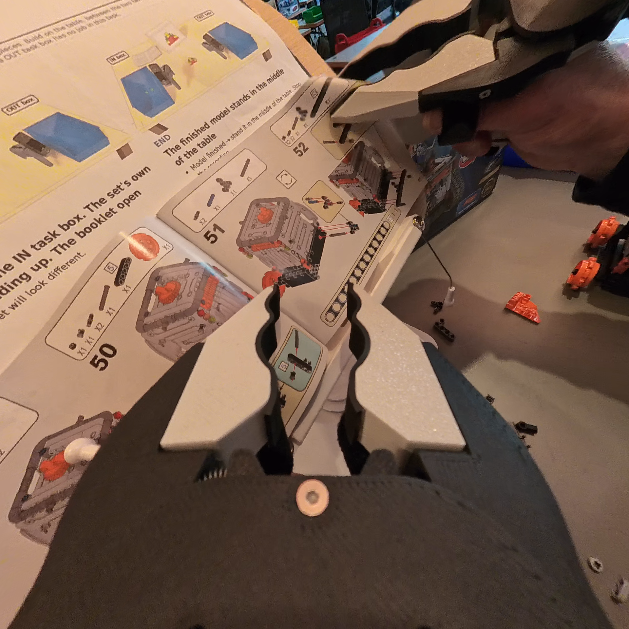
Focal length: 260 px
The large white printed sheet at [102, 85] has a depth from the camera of 148 mm.
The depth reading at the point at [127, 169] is 145 mm.
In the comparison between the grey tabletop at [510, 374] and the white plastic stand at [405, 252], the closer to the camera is the white plastic stand.
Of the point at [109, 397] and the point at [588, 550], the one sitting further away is the point at [588, 550].
